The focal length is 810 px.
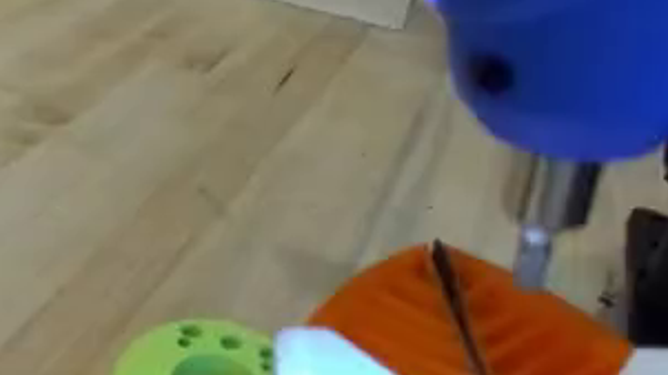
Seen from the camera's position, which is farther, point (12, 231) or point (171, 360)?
point (12, 231)

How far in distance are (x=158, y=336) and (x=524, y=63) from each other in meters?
0.291

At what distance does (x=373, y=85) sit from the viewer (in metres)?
0.705

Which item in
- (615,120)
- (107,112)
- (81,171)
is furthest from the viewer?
(107,112)

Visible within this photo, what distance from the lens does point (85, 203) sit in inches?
18.64

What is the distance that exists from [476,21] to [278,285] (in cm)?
35.2

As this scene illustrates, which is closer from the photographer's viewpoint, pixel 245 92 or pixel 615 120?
pixel 615 120

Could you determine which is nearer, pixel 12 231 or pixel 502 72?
pixel 502 72

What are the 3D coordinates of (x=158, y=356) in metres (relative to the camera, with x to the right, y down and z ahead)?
(-0.078, 0.075, 0.349)

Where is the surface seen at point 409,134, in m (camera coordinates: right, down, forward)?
(0.057, -0.041, 0.635)

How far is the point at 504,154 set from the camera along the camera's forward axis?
639 millimetres

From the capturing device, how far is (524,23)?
0.097 metres

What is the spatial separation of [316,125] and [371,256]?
16.3 centimetres

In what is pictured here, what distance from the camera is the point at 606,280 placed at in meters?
0.514

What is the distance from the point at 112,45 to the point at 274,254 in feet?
0.980

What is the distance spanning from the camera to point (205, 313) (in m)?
0.411

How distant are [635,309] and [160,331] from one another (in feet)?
0.893

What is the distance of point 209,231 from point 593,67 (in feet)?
1.288

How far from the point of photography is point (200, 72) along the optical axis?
66.1cm

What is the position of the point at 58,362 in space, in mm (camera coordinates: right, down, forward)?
(-127, 81, 360)

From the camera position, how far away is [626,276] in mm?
513

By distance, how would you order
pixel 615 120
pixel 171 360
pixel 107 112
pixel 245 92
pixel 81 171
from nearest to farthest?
pixel 615 120 → pixel 171 360 → pixel 81 171 → pixel 107 112 → pixel 245 92

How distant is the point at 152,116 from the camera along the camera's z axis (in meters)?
0.579
